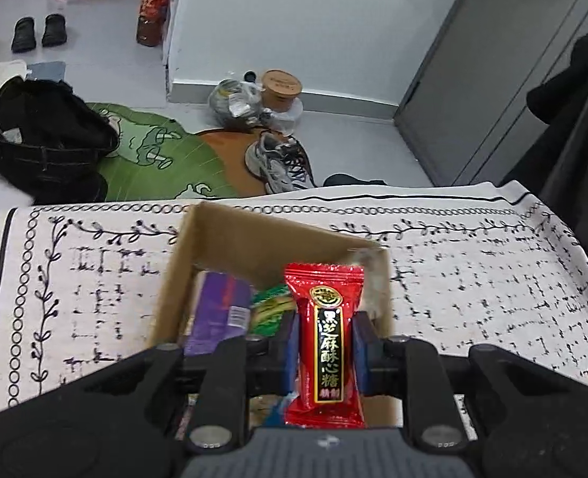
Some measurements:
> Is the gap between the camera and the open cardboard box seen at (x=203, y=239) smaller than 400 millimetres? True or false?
True
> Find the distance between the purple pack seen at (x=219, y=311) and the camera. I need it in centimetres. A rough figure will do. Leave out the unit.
29
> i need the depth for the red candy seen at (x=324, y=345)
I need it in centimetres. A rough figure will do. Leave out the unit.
13
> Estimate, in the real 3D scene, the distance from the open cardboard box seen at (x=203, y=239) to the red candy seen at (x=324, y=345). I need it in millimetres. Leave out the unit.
195
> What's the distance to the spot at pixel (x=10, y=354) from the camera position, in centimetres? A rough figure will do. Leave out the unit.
25
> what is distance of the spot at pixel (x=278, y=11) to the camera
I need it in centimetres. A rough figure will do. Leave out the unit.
112
